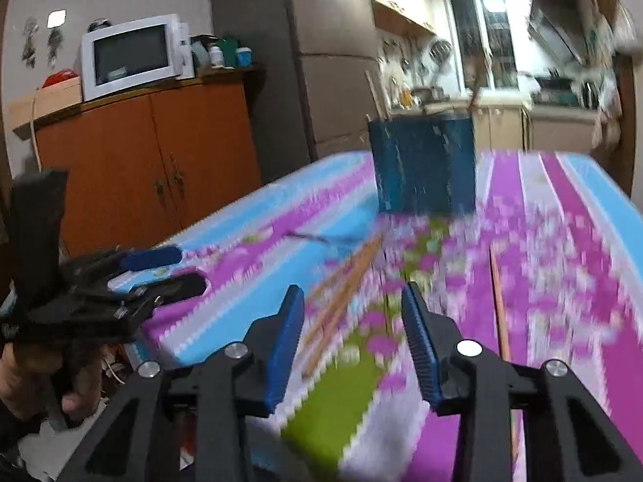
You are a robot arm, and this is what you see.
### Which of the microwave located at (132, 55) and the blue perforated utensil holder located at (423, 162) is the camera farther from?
The microwave.

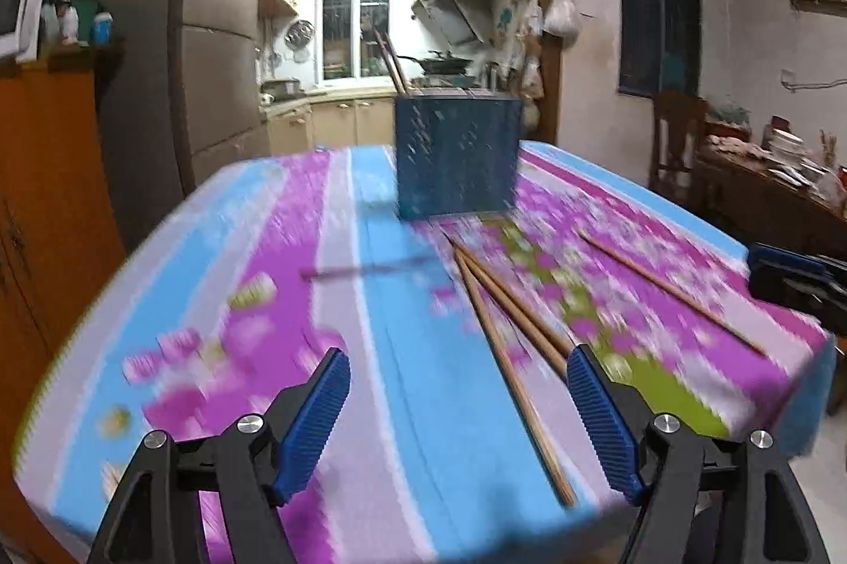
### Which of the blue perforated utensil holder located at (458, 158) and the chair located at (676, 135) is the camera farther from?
The chair.

